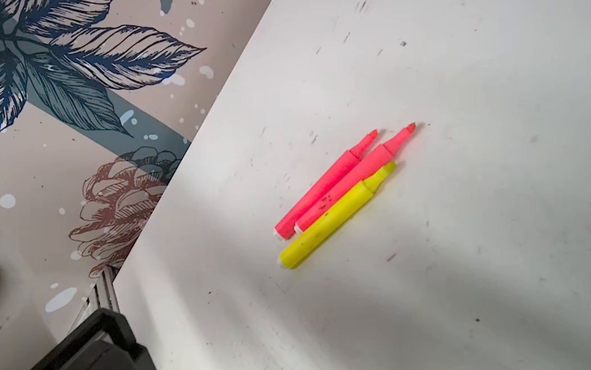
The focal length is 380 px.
<question>How far does the camera sit from the yellow pen @ 335,219?</question>
<answer>Around 322 mm.</answer>
<question>Tell me if the spot at pixel 434,242 is farther away than the spot at pixel 105,141. (Y/N)</question>
<answer>N.</answer>
<question>How far away does the spot at pixel 563,244 sit from the point where this was shot?</question>
<answer>Around 225 mm.</answer>
<question>Find the distance between the spot at pixel 116,20 and the camera.</question>
<answer>Around 577 mm.</answer>
<question>Give the depth of the spot at pixel 90,351 relative to the camera.</question>
<answer>Around 135 mm.</answer>
<question>Distance of the spot at pixel 226,185 from the lens?</question>
<answer>Around 486 mm.</answer>
<question>How far does the spot at pixel 339,336 lie from the point of view of this shot?</question>
<answer>Around 282 mm.</answer>
